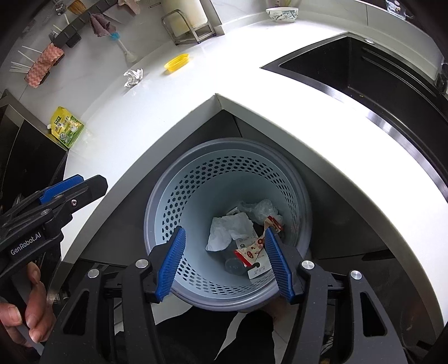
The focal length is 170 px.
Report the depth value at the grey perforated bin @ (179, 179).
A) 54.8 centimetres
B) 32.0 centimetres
B
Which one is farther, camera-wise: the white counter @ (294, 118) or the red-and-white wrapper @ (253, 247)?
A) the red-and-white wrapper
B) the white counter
A
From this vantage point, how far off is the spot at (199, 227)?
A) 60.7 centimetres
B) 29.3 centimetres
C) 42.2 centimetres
C
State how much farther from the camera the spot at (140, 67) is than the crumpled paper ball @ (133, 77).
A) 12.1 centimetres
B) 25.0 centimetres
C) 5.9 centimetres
A
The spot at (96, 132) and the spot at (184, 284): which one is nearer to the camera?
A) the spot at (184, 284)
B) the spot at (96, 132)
A
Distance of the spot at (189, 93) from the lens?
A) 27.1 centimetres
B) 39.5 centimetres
A
